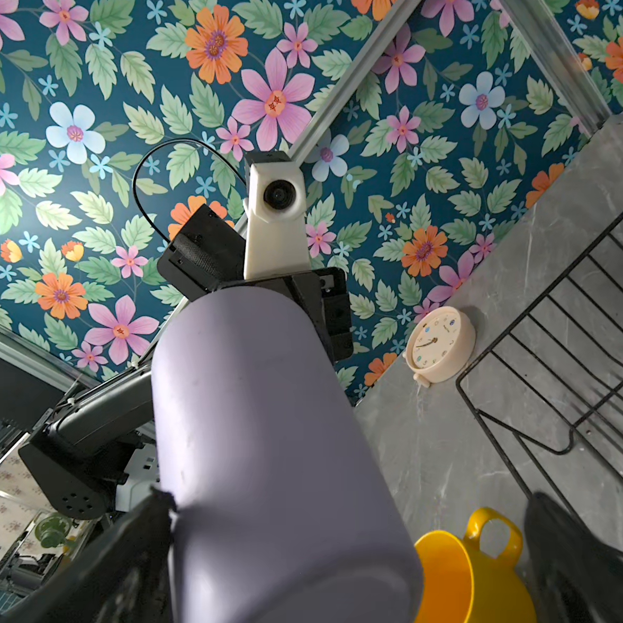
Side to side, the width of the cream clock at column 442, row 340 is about 5 in.
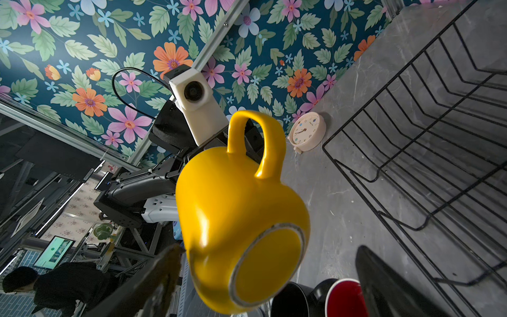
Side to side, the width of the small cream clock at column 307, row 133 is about 5 in.
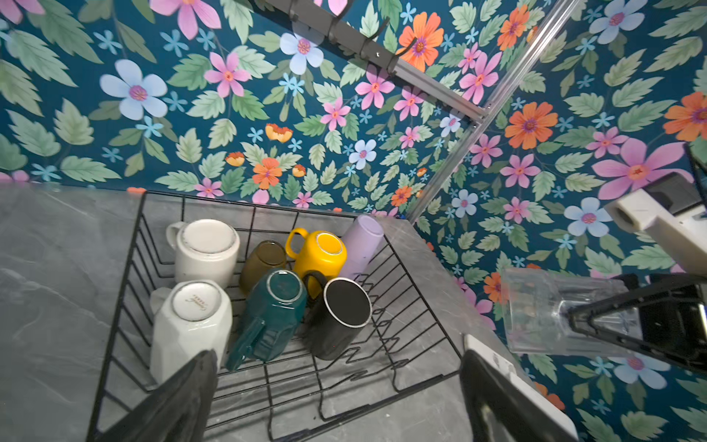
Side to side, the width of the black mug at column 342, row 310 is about 3 in.
